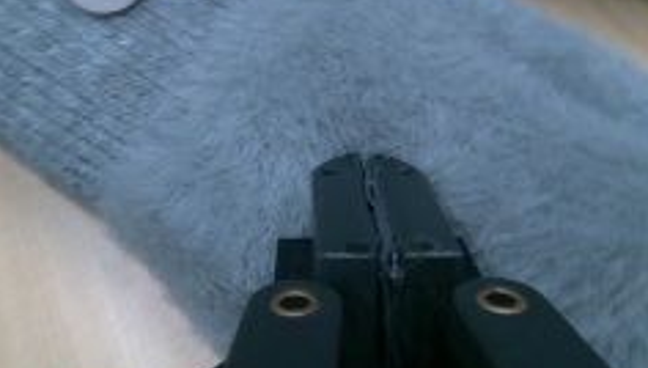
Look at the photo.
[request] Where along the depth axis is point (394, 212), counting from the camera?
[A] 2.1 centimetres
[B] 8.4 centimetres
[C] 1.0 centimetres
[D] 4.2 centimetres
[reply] B
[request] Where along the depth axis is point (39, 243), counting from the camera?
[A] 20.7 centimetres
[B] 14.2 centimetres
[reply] B
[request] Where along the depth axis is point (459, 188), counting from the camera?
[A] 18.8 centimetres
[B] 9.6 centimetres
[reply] B
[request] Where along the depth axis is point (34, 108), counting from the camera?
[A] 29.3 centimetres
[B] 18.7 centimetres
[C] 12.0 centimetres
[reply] C
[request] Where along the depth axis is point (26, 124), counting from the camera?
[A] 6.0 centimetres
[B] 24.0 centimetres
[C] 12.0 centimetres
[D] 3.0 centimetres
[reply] C
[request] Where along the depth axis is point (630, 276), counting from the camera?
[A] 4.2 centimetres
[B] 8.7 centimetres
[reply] B
